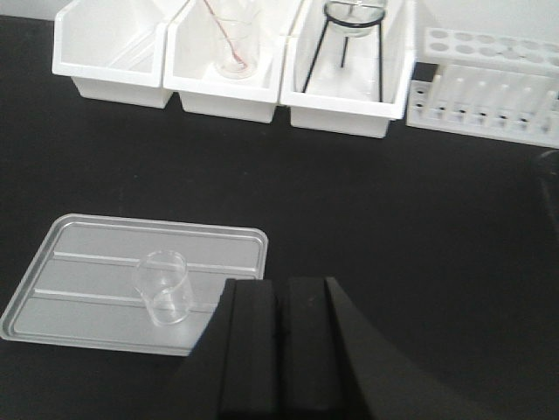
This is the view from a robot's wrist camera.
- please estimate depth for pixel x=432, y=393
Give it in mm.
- 69 mm.
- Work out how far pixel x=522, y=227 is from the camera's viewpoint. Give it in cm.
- 48.4 cm.
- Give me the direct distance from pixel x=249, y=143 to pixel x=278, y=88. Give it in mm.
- 80 mm.
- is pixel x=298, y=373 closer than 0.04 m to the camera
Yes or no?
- No.
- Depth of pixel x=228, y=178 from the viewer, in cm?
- 52.8 cm.
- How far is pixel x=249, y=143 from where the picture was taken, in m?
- 0.572 m.
